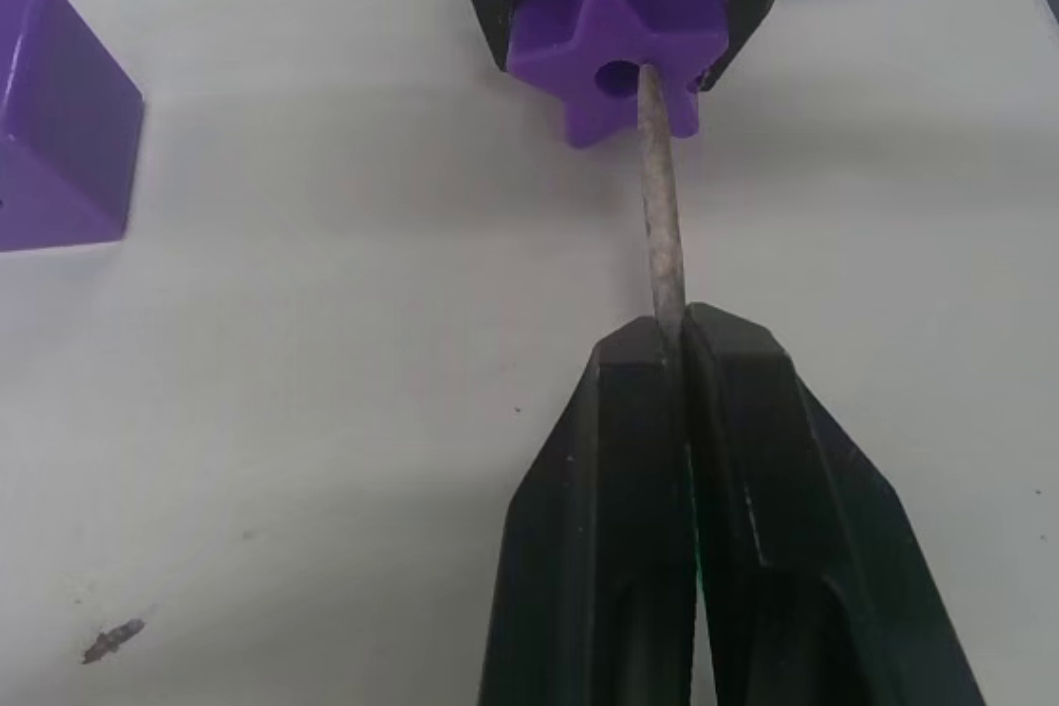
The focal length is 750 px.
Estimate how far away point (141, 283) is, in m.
0.119
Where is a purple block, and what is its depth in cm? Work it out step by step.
Location: (69, 103)
Edge pixels: (71, 6), (71, 243)
Apparent span = 243 − 6 = 237 px
Physical span ≈ 3.7 cm
Distance from the camera = focal length × physical span / apparent span = 750 × 3.7 / 237 = 11.7 cm
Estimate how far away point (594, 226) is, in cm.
12.3
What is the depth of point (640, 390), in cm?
7.4
